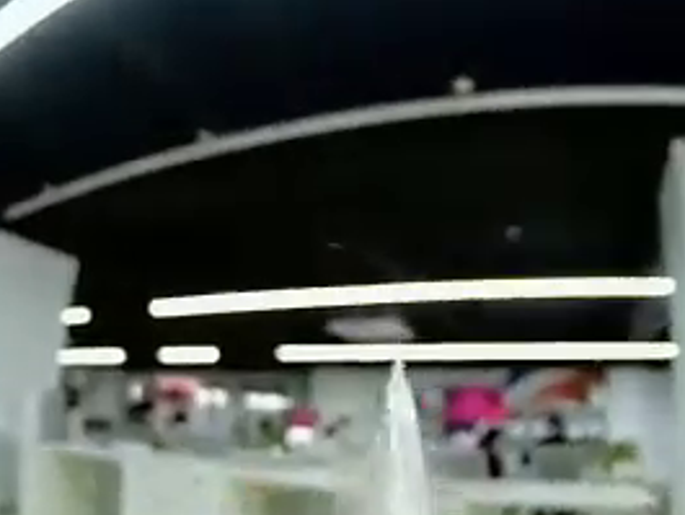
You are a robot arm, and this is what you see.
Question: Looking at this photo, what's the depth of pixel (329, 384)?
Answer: Roughly 476.1 centimeters.

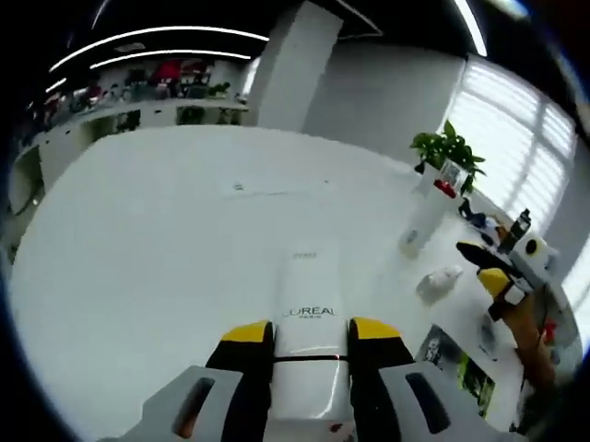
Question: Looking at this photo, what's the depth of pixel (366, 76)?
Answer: Roughly 204.4 centimeters.

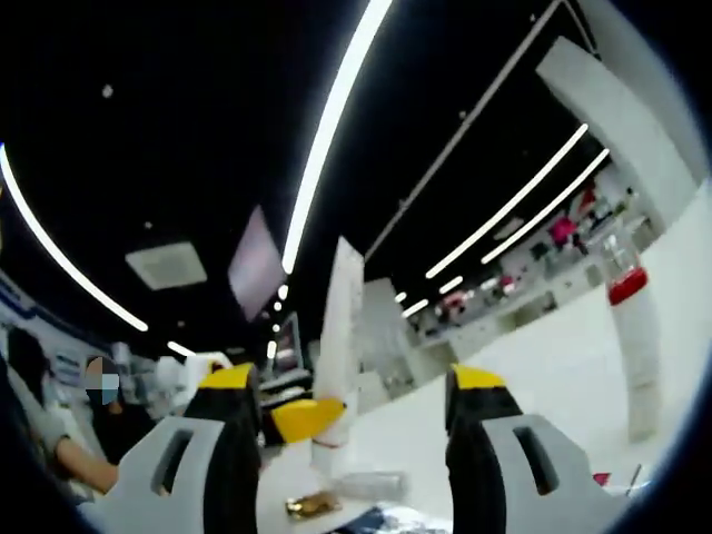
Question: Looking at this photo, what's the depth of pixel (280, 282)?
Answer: Roughly 85.8 centimeters.

